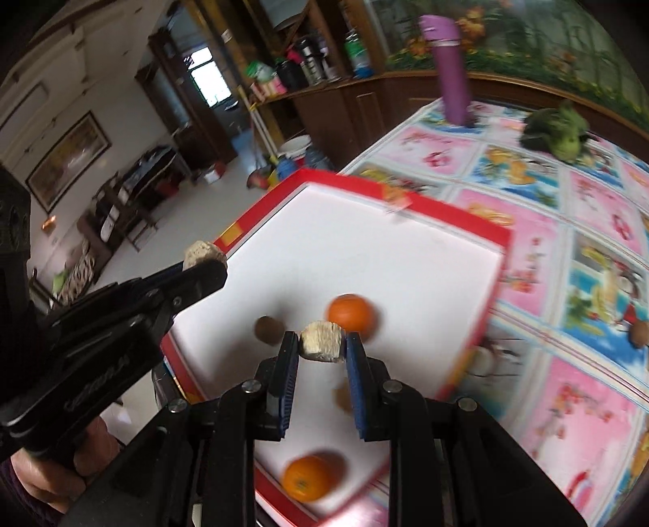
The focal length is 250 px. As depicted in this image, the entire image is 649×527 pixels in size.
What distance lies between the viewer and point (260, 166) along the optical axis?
6.809 feet

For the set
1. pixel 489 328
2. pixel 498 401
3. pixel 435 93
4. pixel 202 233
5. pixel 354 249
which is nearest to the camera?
pixel 498 401

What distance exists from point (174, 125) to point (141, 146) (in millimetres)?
716

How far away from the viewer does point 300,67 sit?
1155mm

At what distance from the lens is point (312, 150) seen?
1.427m

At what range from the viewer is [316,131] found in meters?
1.428

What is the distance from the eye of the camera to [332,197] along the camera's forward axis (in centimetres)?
27.7

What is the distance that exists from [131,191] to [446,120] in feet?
11.060

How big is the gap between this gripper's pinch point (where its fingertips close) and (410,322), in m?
0.070

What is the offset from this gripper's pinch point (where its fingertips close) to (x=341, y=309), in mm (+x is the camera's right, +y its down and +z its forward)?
(11, -15, 23)

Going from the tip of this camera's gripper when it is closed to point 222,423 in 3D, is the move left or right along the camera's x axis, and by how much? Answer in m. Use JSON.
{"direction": "left", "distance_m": 0.029}

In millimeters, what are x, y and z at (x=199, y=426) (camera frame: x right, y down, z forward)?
(-38, 47, 60)

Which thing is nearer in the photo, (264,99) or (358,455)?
(358,455)

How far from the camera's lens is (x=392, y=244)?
212 mm

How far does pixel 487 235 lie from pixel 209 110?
142.02 inches

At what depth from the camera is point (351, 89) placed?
1.051m

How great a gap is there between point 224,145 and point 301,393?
11.795 feet

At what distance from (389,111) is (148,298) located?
1.469 metres

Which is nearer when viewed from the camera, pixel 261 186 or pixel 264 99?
pixel 264 99

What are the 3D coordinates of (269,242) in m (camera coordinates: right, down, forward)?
(-0.056, -0.034, 0.262)

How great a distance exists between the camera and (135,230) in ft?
9.592

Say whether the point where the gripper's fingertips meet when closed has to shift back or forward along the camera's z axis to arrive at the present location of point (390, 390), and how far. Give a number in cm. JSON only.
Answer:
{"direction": "back", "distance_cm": 5.8}

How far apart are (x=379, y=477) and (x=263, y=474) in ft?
0.255

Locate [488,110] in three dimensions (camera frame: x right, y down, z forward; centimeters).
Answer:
(34.8, -34.2, 35.0)

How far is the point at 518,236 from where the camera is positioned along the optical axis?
0.575ft

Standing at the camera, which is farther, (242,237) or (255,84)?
(255,84)

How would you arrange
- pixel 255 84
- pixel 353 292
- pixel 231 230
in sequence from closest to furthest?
pixel 353 292 < pixel 231 230 < pixel 255 84
